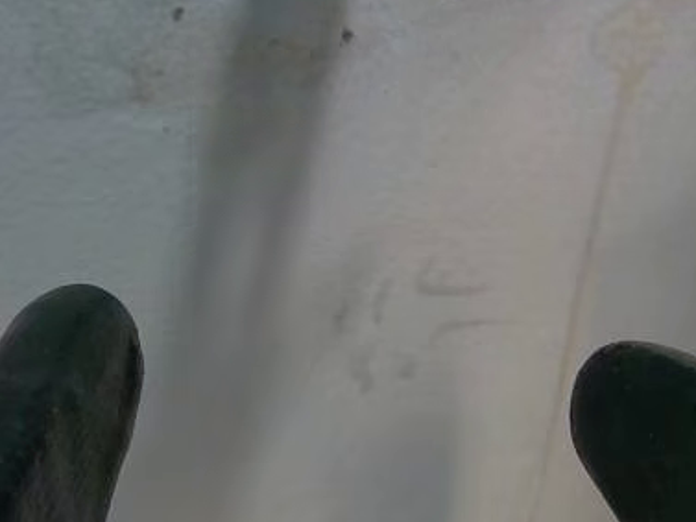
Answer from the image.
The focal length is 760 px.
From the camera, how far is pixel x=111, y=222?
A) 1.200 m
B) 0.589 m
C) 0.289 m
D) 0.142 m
C

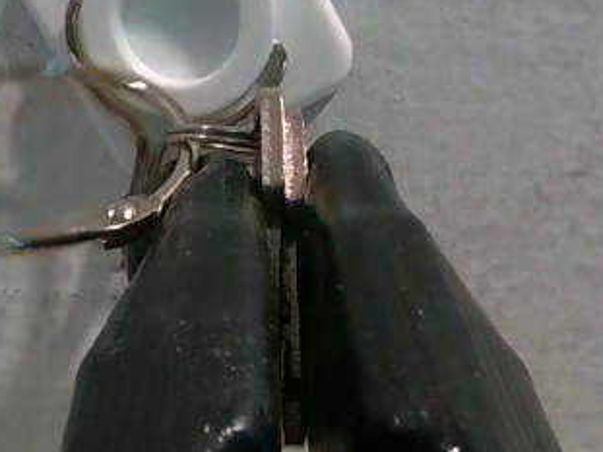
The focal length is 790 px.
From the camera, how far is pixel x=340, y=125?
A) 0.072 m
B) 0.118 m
B

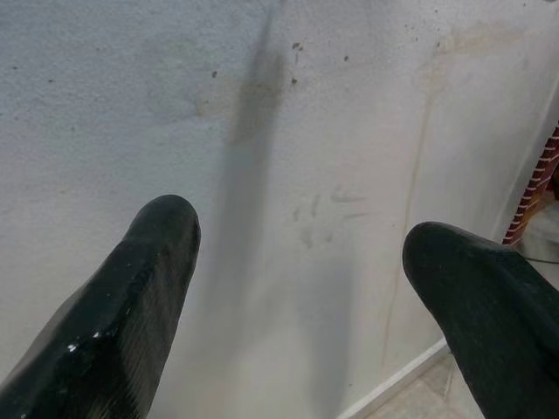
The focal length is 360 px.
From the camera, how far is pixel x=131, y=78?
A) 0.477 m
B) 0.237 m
B

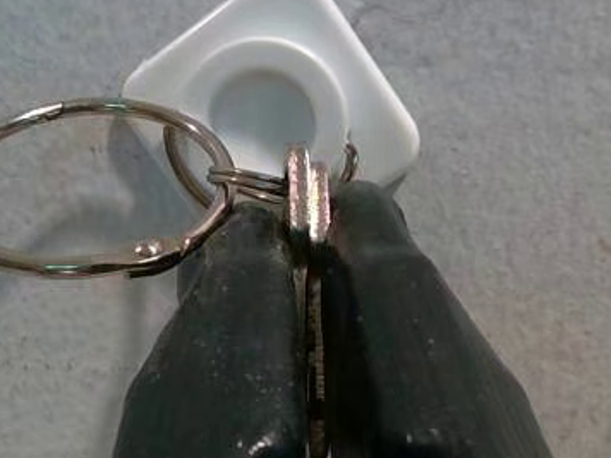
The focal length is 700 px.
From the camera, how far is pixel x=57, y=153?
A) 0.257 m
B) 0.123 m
B

